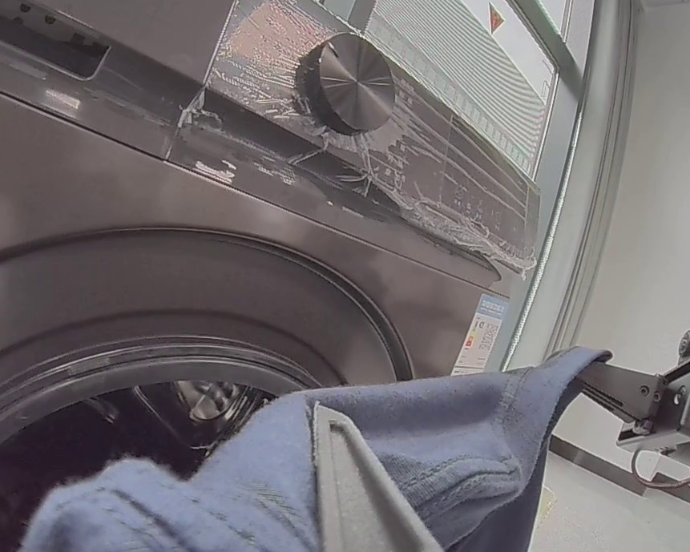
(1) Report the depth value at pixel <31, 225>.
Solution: It's about 6in away.
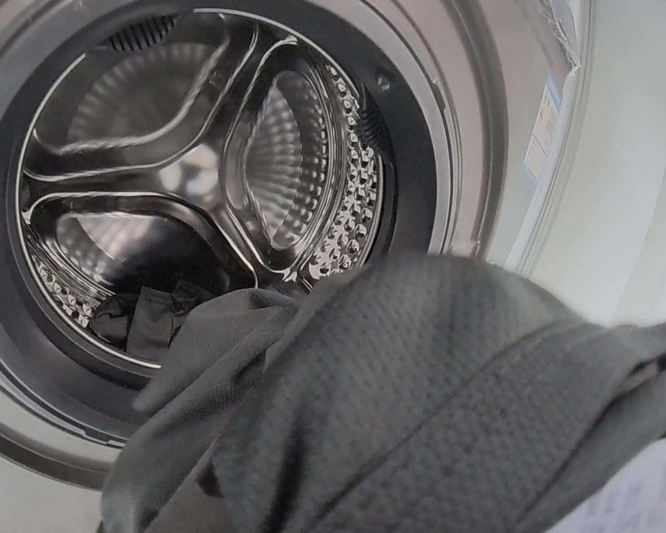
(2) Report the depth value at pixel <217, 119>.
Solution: It's about 13in away.
